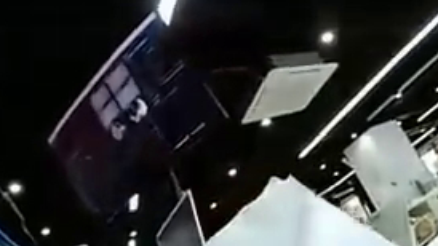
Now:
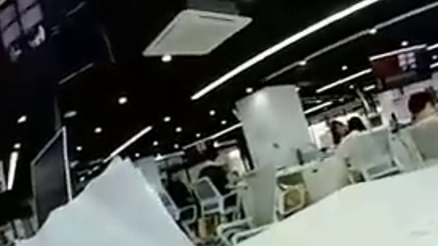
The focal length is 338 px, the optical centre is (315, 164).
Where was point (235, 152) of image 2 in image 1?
[355, 200]
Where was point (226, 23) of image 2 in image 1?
[314, 73]
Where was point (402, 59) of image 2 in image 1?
out of view
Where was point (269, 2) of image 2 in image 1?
[349, 43]
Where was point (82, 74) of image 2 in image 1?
[194, 138]
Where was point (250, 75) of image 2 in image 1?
[351, 121]
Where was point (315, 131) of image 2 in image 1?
[427, 161]
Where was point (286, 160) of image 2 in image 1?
[408, 195]
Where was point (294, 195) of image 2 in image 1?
[425, 225]
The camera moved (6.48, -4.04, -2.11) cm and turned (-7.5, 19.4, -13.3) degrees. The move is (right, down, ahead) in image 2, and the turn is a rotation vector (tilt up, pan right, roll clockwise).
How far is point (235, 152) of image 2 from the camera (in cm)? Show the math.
Match in image 1: (355, 200)
Lens distortion: small
Corrected for the turn = (355, 200) rotated by (7.5, -19.4, 13.3) degrees = (236, 151)
Shift in x = 236 - 235 = 1 px, too small to triangulate
Depth ≈ 525.6 cm
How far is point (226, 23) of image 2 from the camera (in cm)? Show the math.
Match in image 1: (314, 73)
Lens distortion: too large to triangulate
Depth ≈ 322.6 cm
